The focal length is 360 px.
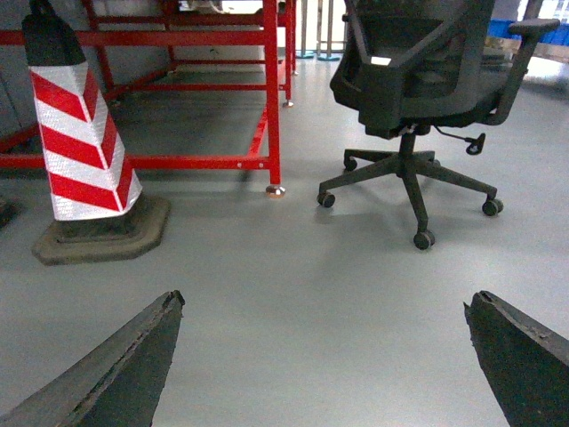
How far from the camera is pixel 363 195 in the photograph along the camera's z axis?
139.2cm

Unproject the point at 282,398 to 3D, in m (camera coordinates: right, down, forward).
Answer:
(-0.015, 0.347, 0.690)

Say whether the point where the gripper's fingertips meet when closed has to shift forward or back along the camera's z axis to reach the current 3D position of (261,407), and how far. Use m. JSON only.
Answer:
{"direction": "forward", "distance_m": 0.572}

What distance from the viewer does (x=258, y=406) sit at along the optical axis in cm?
67.5

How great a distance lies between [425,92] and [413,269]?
0.503 m

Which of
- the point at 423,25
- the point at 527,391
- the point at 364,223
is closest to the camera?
the point at 527,391

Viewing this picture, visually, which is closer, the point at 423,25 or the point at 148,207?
the point at 423,25

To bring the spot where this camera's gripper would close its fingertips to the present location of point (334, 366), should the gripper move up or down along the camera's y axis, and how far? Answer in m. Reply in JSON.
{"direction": "down", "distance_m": 0.285}

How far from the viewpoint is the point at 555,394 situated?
6.9 cm

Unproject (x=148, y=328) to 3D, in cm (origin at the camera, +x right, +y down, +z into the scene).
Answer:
(-3.4, 2.6, 8.4)

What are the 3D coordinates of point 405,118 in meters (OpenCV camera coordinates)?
(0.333, -0.293, 1.020)

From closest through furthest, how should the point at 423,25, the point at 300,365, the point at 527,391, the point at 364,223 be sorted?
the point at 527,391 → the point at 300,365 → the point at 423,25 → the point at 364,223

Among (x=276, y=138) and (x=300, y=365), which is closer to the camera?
(x=300, y=365)

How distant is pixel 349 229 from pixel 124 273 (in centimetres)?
69.7

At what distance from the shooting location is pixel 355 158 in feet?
5.470

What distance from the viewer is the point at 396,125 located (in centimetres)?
101.2

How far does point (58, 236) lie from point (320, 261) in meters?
0.791

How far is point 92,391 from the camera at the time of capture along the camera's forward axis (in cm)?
6.7

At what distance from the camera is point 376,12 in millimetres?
999

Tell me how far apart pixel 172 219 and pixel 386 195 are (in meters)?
0.806

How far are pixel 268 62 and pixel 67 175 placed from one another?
0.681 meters

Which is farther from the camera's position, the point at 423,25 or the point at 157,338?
the point at 423,25

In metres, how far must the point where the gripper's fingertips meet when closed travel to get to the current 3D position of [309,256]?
0.963

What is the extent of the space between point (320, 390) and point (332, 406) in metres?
0.037

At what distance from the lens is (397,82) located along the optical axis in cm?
93.8

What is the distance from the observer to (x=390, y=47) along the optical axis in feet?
3.295

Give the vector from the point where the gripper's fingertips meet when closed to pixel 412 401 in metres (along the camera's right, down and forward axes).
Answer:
(0.229, 0.328, 0.581)
